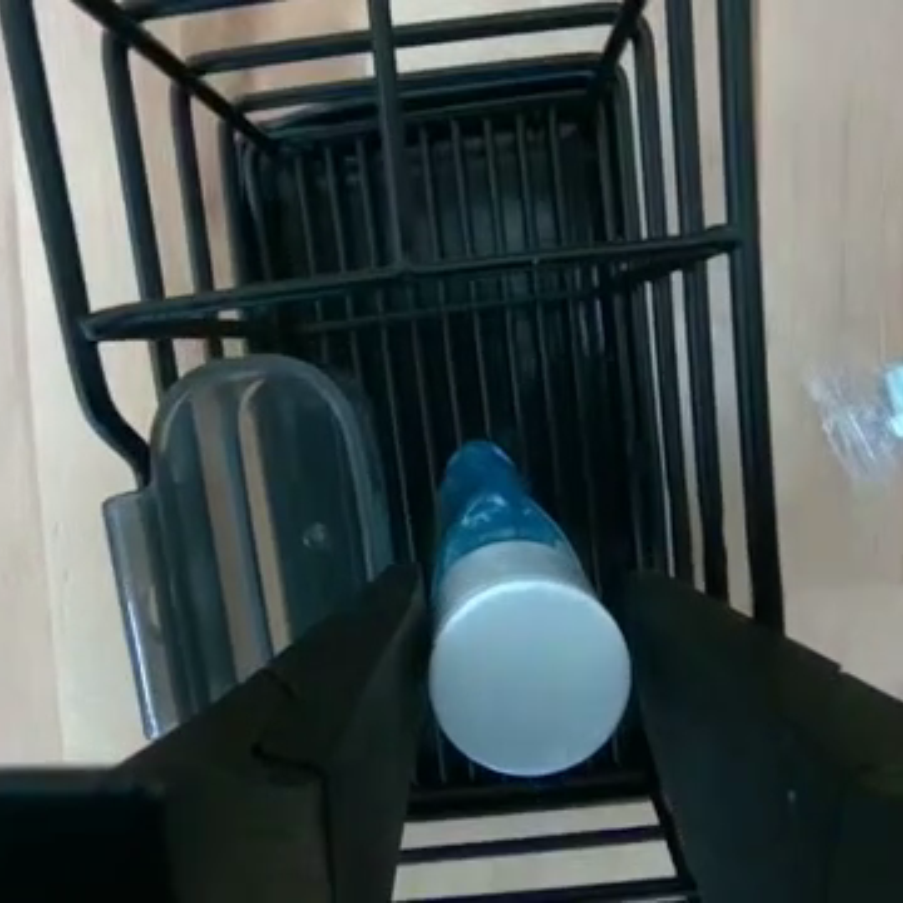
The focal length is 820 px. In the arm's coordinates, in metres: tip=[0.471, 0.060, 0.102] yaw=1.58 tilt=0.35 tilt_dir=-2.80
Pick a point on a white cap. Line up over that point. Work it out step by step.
White cap: pixel (507, 590)
Where the gripper would land: (528, 600)
Gap right in the image ≈ -0.002 m
Gap up in the image ≈ 0.004 m
Image right, in the arm's axes = (cos(yaw), sin(yaw)) = (cos(1.58), sin(1.58)) = (-0.009, 1.000)
Image up, in the arm's axes = (-sin(yaw), cos(yaw)) = (-1.000, -0.009)
Move = gap right · image right + gap up · image up = -0.002 · (-0.009, 1.000) + 0.004 · (-1.000, -0.009) = (-0.004, -0.002) m
New position = tip + move = (0.471, 0.060) + (-0.004, -0.002) = (0.467, 0.058) m
Distance to move = √((-0.004)² + (-0.002)²) = 0.004 m
Already lined up (within 0.02 m)? 0.004 < 0.02, so yes
